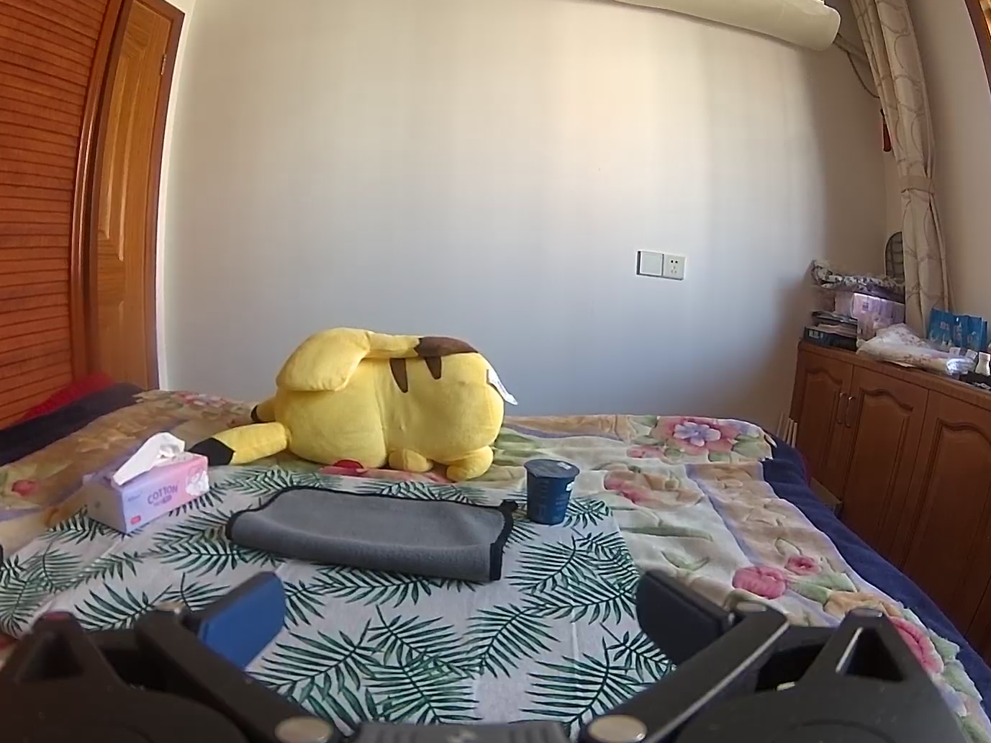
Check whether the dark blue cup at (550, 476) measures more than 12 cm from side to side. No.
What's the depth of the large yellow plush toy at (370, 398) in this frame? 81.9 cm.
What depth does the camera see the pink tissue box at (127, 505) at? 50.3 cm.
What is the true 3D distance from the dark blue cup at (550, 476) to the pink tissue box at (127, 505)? 48.6 cm.
